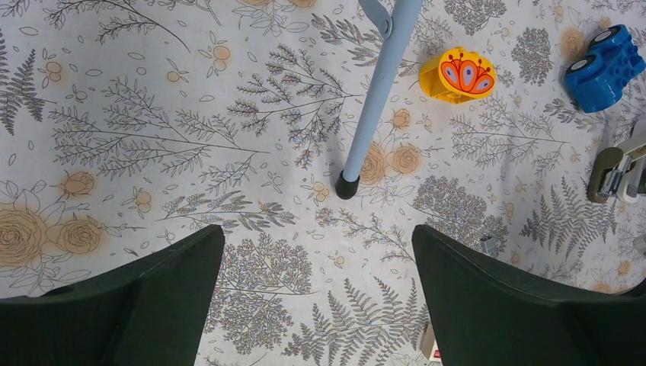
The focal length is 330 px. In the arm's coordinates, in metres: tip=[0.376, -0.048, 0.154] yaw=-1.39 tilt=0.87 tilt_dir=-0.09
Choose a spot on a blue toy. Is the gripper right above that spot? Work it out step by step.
Blue toy: at (599, 74)
Spot straight below the gripper: (272, 201)
Gap right in the picture ≈ 0.337 m
Gap up in the picture ≈ 0.130 m
Picture right, in the arm's axes = (cos(yaw), sin(yaw)) = (cos(-1.39), sin(-1.39)) = (0.180, -0.984)
Picture up, in the arm's axes = (-sin(yaw), cos(yaw)) = (0.984, 0.180)
Move = gap right · picture right + gap up · picture up = 0.337 · (0.180, -0.984) + 0.130 · (0.984, 0.180) = (0.189, -0.308) m
Goal = tip + move = (0.376, -0.048) + (0.189, -0.308) = (0.565, -0.356) m
Length of the move = √(0.189² + (-0.308)²) = 0.361 m
Lined up (within 0.02 m)? 0.361 ≥ 0.02, so no
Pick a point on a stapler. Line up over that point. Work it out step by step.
Stapler: at (618, 177)
Spot straight below the gripper: (272, 201)
Gap right in the picture ≈ 0.403 m
Gap up in the picture ≈ 0.022 m
Picture right, in the arm's axes = (cos(yaw), sin(yaw)) = (cos(-1.39), sin(-1.39)) = (0.180, -0.984)
Picture up, in the arm's axes = (-sin(yaw), cos(yaw)) = (0.984, 0.180)
Move = gap right · picture right + gap up · picture up = 0.403 · (0.180, -0.984) + 0.022 · (0.984, 0.180) = (0.094, -0.393) m
Goal = tip + move = (0.376, -0.048) + (0.094, -0.393) = (0.470, -0.441) m
Length of the move = √(0.094² + (-0.393)²) = 0.404 m
Already lined up (within 0.02 m)? 0.404 ≥ 0.02, so no
